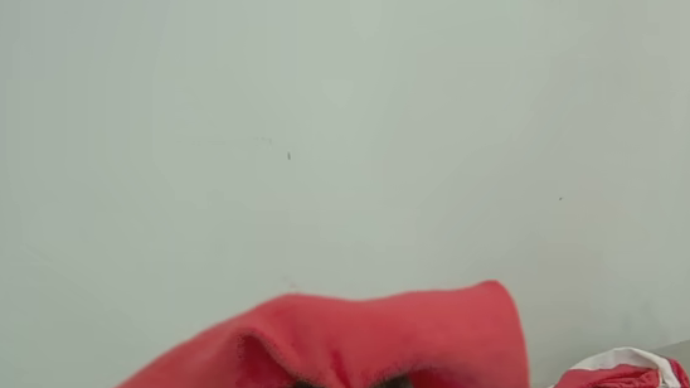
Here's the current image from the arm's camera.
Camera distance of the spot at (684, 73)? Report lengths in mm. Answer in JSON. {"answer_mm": 1188}
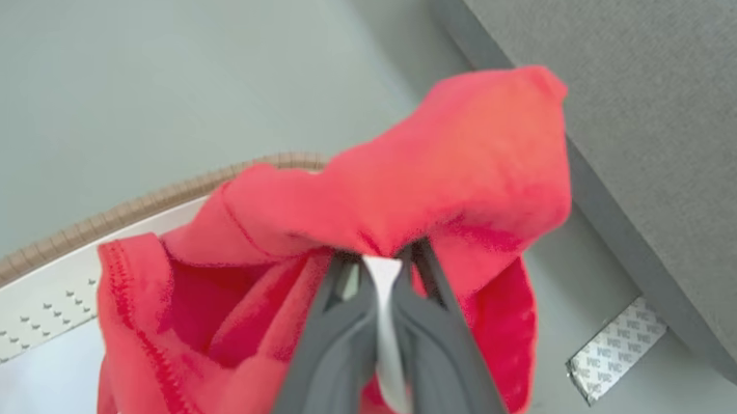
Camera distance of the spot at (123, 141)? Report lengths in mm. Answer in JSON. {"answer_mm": 409}
